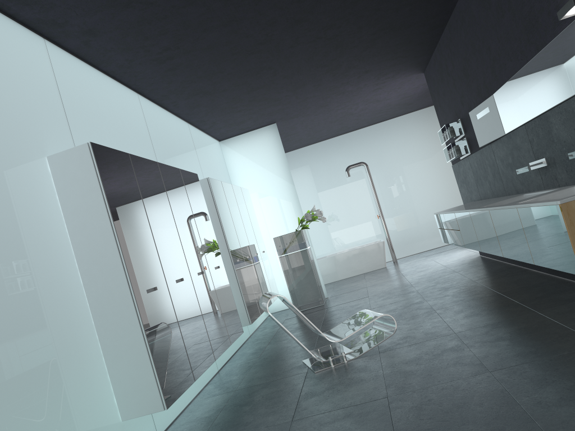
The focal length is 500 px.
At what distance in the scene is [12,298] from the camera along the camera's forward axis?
3181 millimetres

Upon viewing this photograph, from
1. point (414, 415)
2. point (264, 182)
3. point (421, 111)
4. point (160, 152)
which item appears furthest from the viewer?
point (421, 111)

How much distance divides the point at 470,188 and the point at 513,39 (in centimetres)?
396

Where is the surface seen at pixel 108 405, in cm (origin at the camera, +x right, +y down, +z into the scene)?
(-139, 139, 385)

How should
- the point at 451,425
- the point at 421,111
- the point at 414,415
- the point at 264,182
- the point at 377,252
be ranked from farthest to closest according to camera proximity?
the point at 421,111 → the point at 377,252 → the point at 264,182 → the point at 414,415 → the point at 451,425

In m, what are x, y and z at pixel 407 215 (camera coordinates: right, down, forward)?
(3.31, -0.29, 13.74)

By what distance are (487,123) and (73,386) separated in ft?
19.2

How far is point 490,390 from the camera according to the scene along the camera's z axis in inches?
133

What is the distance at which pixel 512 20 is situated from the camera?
17.0ft

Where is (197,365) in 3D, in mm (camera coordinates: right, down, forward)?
(-859, 1336, 4774)

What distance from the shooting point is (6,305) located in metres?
3.11

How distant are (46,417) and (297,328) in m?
5.00

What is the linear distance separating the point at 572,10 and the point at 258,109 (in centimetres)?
588

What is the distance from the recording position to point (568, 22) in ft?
13.6

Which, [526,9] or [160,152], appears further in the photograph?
[160,152]

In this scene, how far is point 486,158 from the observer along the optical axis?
24.4ft

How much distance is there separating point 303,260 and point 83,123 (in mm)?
5428

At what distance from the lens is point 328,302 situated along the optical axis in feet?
31.5

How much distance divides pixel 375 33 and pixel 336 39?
65 centimetres

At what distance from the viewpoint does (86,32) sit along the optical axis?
15.4ft

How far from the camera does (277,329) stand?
824 cm

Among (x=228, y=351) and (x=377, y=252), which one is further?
(x=377, y=252)

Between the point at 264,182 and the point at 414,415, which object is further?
the point at 264,182
